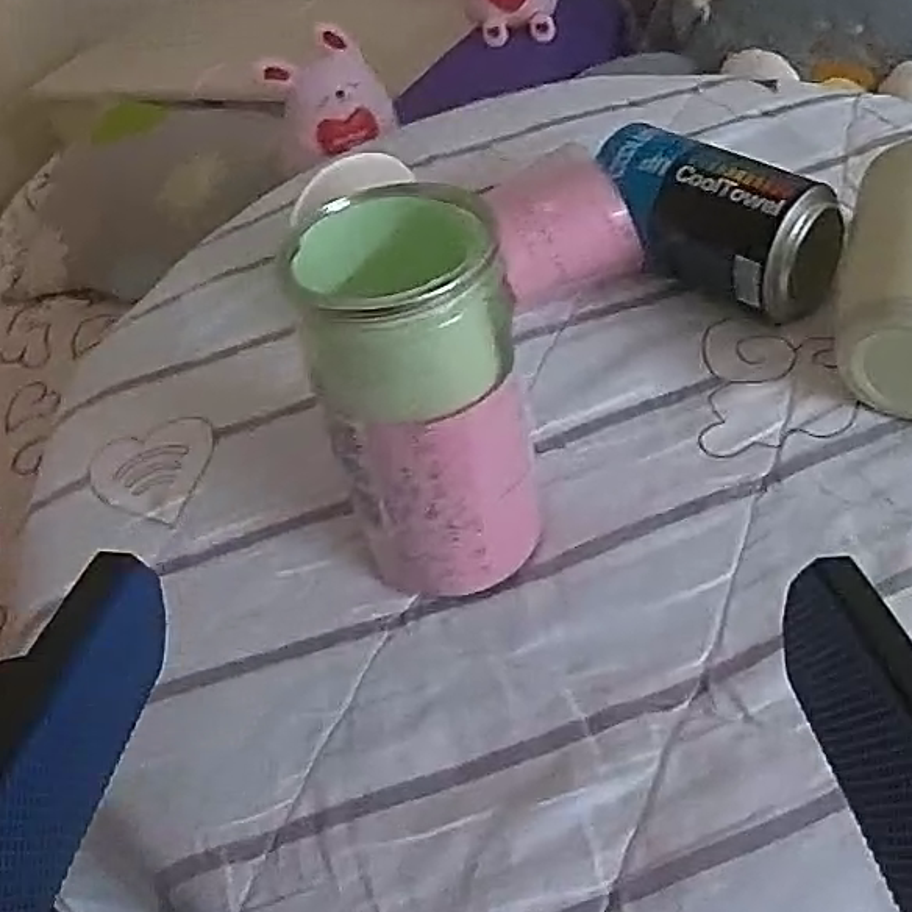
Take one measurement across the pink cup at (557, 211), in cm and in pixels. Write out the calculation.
Actual size ≈ 6.3 cm
Edge pixels: (541, 159), (582, 287)
Apparent size = √((582 − 541)² + (287 − 159)²) = 134 px
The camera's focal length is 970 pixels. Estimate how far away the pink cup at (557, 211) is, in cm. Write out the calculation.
Distance from the camera = focal length × actual size / apparent size = 970 × 6.3 / 134 = 45.6 cm
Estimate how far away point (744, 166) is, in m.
0.41
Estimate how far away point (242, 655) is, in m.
0.33
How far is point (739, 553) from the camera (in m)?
0.33
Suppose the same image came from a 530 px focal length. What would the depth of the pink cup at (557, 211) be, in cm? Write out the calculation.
Distance from the camera = focal length × actual size / apparent size = 530 × 6.3 / 134 = 24.9 cm
